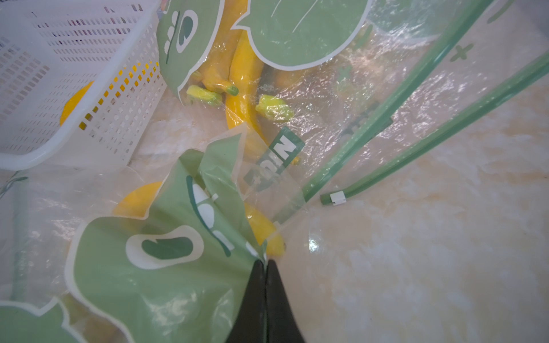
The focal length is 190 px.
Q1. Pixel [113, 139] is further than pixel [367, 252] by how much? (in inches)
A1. 2.0in

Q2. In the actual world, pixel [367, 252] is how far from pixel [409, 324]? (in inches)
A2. 2.3in

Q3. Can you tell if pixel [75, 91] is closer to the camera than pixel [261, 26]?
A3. no

